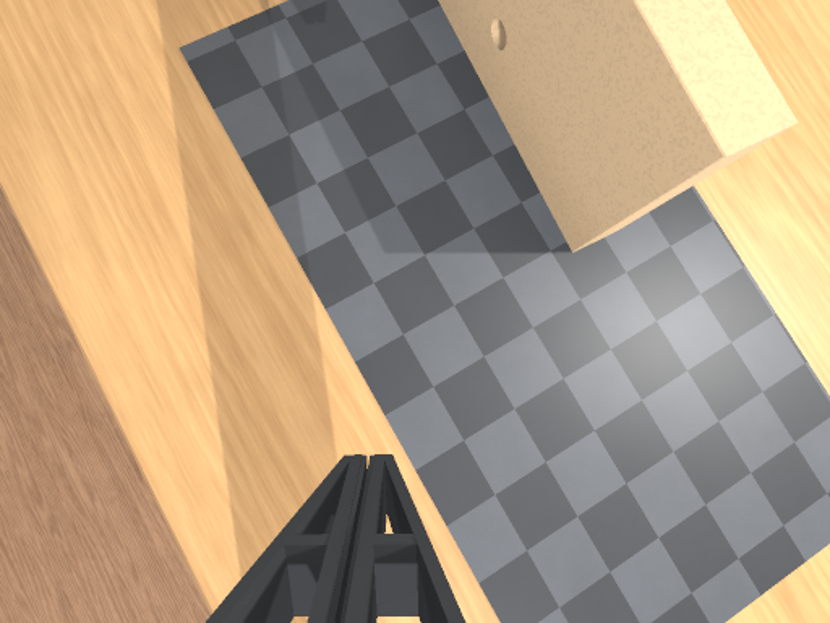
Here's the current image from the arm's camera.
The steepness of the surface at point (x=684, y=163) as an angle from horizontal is 90°.
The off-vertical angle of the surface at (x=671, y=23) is 90°.
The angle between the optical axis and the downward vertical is 9°.
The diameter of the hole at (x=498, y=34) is 13 millimetres.
